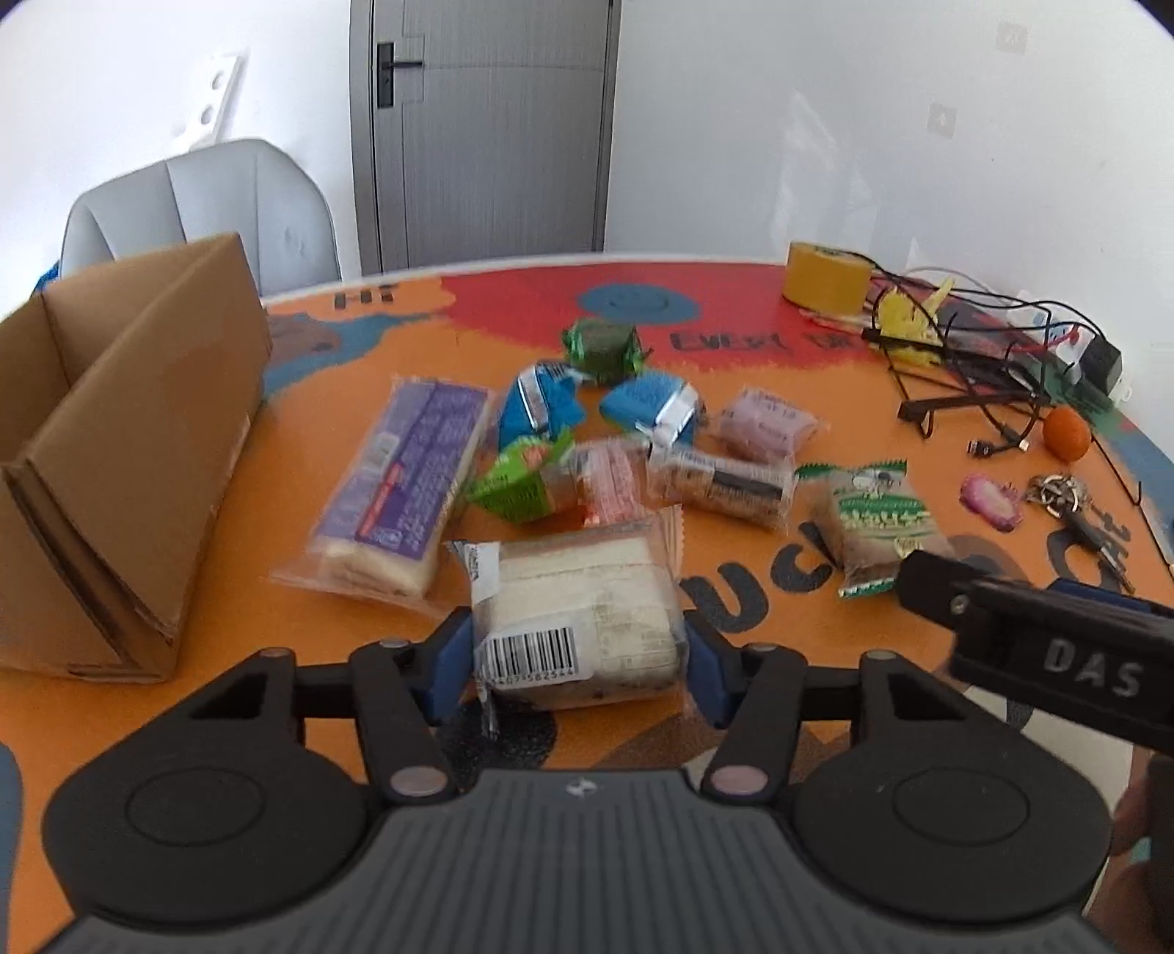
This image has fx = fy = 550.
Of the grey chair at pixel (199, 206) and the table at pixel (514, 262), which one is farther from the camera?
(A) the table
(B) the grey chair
(B) the grey chair
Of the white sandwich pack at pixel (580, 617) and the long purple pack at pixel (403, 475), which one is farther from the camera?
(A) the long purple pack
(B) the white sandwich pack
(A) the long purple pack
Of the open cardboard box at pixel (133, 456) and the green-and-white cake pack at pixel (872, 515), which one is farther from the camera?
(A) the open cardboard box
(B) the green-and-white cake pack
(B) the green-and-white cake pack
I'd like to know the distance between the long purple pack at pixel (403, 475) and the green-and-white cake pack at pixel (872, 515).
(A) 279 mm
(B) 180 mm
(B) 180 mm
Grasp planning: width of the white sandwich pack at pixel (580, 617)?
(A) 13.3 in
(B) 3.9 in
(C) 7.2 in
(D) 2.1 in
(D) 2.1 in
